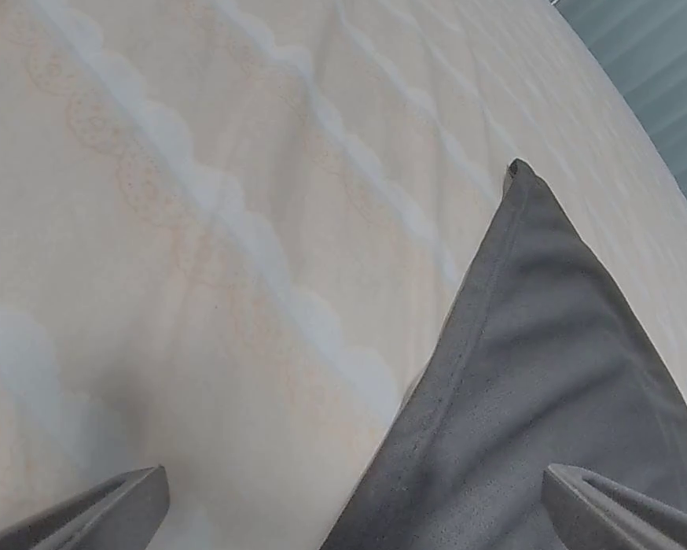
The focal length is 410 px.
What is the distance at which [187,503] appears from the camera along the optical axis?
0.092m

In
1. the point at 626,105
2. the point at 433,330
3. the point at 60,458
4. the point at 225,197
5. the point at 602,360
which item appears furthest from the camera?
the point at 626,105

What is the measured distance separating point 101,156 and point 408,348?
126 millimetres

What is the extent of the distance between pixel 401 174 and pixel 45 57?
0.154 meters

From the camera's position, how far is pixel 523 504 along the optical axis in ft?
0.484

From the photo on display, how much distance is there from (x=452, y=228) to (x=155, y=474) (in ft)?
0.542

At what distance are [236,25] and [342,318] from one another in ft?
0.463

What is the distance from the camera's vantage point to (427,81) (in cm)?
24.5

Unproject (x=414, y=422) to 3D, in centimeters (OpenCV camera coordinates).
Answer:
(2.5, 5.3, 14.0)

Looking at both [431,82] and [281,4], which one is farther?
[431,82]

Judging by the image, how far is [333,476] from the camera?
118mm

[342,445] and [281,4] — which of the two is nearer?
[342,445]

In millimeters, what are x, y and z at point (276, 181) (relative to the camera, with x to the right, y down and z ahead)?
(-25, -34, 147)

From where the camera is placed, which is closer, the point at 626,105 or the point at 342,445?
the point at 342,445

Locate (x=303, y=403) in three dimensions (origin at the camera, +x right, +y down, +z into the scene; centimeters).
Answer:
(-1.3, 3.9, 12.3)

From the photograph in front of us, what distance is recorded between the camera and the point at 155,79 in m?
0.133

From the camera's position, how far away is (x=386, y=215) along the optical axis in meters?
0.174

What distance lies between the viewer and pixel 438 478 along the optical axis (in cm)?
13.4

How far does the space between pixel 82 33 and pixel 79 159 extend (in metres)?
0.058

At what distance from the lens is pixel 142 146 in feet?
0.400

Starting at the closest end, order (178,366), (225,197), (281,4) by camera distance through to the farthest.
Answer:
(178,366) < (225,197) < (281,4)

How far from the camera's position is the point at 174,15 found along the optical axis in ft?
0.492

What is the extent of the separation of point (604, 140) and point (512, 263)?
435 mm
